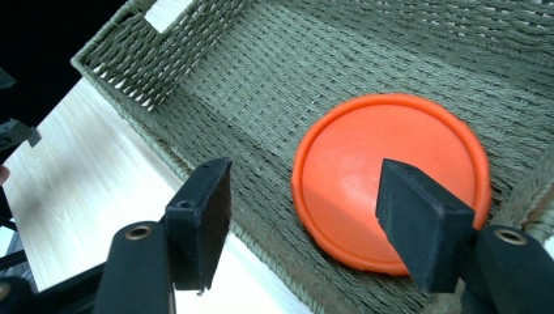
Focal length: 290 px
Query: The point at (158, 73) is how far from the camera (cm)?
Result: 36.2 centimeters
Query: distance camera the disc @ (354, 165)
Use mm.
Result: 243 millimeters
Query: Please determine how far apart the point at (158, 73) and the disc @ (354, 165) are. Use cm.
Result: 27.3 centimeters
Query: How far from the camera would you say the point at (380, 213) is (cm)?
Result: 10.2 centimeters
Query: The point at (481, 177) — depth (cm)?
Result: 20.1 centimeters
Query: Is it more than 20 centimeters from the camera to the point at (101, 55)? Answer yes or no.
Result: Yes
